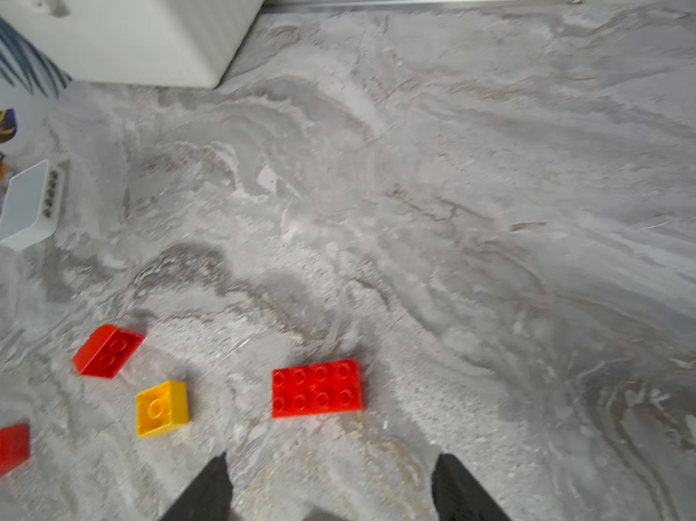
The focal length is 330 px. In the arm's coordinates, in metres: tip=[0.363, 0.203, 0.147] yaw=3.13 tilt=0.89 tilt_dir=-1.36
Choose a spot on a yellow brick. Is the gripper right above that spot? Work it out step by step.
Yellow brick: at (162, 403)
Going straight down, the gripper lands at: (393, 454)
Offset right in the picture ≈ -0.177 m
Offset up in the picture ≈ 0.032 m
Picture right, in the arm's axes = (cos(yaw), sin(yaw)) = (cos(3.13), sin(3.13)) = (-1.000, 0.012)
Picture up, in the arm's axes = (-sin(yaw), cos(yaw)) = (-0.012, -1.000)
Move = offset right * picture right + offset up * picture up = -0.177 * (-1.000, 0.012) + 0.032 * (-0.012, -1.000) = (0.177, -0.034) m
New position = tip + move = (0.363, 0.203) + (0.177, -0.034) = (0.540, 0.169) m
Distance to move = sqrt(0.177^2 + (-0.034)^2) = 0.180 m
Lined up (within 0.02 m)? 0.180 >= 0.02, so no
